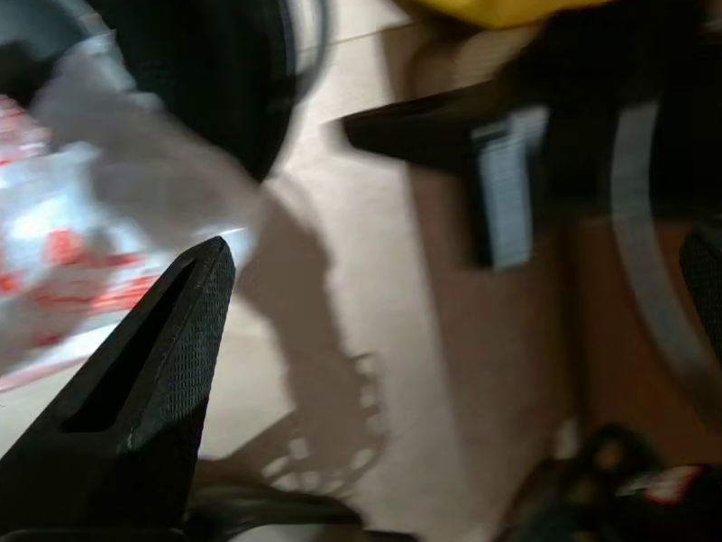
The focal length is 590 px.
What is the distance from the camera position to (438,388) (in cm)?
102.0

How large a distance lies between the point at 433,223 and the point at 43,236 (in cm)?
69.8

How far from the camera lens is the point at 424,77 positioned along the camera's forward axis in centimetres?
82.2

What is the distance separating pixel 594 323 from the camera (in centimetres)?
124.1

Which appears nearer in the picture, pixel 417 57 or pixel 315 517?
pixel 315 517

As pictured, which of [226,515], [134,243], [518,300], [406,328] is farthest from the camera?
[518,300]

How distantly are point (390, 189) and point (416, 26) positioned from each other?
24.4 cm

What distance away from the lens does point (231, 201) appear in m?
0.41

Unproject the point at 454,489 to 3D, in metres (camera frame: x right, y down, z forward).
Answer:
(0.178, 0.413, 1.088)

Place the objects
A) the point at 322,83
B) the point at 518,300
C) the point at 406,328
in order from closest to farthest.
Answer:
the point at 322,83 → the point at 406,328 → the point at 518,300

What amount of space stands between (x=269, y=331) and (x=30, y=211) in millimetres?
466

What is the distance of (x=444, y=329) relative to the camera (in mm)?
1012

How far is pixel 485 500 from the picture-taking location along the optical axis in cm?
116.4

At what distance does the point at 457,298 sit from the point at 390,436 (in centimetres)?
26.2

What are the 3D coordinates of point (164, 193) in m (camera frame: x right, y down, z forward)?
(-0.130, -0.051, 0.400)

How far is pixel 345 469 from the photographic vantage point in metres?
0.89

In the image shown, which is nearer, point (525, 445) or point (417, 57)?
point (417, 57)

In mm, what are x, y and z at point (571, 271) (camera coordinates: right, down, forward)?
(460, 0, 1247)

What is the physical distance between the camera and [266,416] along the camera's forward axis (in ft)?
2.57

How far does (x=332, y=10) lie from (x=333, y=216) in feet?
0.88

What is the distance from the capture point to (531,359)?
1.22m

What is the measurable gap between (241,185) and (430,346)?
638mm

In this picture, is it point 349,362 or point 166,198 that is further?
point 349,362
